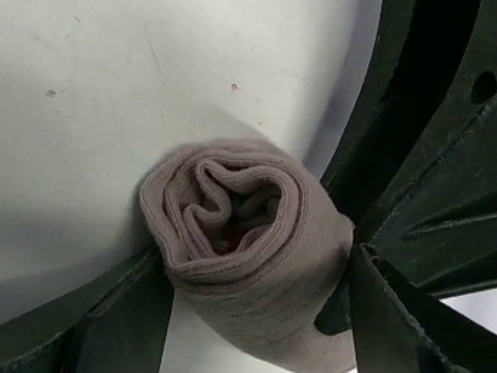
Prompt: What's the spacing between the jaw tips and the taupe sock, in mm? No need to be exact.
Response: about 11 millimeters

